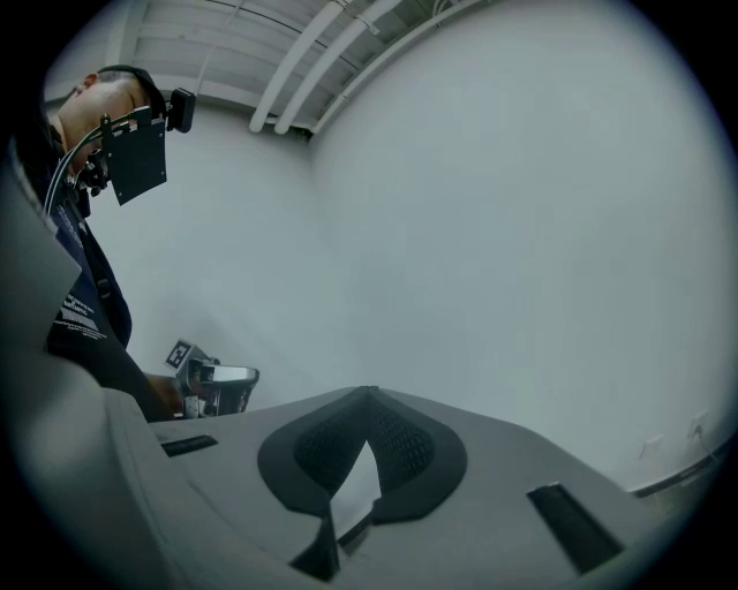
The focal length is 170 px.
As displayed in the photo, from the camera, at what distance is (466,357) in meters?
0.671

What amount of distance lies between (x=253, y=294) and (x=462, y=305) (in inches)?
38.22

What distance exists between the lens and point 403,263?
0.880 metres

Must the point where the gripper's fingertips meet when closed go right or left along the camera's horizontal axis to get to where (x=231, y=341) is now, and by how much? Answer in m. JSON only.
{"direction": "left", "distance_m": 0.598}

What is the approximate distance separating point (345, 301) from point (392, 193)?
711 mm

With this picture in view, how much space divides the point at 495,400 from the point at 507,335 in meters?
0.291

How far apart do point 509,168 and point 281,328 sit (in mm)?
1266

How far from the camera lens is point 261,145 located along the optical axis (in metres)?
1.037

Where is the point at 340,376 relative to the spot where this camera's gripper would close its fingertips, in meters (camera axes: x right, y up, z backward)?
(-0.157, -0.422, -0.812)

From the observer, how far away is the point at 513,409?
519 millimetres

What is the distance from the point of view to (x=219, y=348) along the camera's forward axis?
23.07 inches

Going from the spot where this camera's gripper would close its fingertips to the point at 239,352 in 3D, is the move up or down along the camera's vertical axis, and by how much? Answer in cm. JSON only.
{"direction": "down", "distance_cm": 21.1}

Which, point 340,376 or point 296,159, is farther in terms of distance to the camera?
point 296,159

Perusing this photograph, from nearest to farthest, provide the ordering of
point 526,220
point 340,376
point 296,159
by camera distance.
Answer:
point 526,220
point 340,376
point 296,159

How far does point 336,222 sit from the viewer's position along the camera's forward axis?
1.174 meters

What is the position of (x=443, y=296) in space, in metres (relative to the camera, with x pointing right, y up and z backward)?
(0.329, -0.021, -0.745)

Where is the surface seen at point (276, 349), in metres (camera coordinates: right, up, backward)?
(-0.448, -0.277, -0.753)

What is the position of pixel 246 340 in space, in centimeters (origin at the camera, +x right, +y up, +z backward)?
(-55.7, -21.9, -67.6)

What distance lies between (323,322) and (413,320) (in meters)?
0.495

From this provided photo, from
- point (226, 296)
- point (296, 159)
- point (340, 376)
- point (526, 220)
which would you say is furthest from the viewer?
point (296, 159)

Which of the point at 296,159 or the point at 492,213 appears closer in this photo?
the point at 492,213

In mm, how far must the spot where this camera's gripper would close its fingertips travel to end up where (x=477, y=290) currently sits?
704

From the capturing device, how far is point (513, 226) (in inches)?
21.20

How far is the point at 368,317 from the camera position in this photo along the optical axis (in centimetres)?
100.7

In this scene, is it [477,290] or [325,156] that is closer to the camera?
[477,290]

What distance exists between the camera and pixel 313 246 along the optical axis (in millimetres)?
1093

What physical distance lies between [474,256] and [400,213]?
1.463 feet
